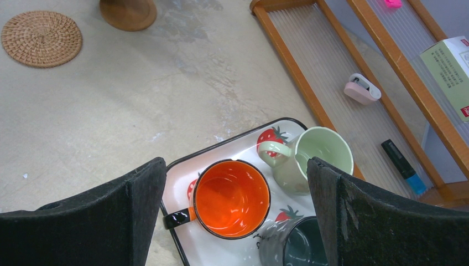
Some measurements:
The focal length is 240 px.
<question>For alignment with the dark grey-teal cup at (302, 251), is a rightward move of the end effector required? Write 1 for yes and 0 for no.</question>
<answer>1</answer>
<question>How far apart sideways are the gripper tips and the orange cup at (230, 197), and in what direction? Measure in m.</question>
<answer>0.010 metres to the left</answer>
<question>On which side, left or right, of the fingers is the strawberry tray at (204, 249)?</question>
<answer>left</answer>
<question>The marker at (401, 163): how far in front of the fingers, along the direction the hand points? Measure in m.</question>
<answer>roughly 0.146 metres</answer>
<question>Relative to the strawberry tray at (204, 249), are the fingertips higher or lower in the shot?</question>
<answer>higher</answer>
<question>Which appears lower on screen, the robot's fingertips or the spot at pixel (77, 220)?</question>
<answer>the spot at pixel (77, 220)</answer>
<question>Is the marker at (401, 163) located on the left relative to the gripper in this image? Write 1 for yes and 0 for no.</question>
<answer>0</answer>
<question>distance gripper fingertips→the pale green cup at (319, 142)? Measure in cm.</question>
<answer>roughly 22.7 centimetres</answer>
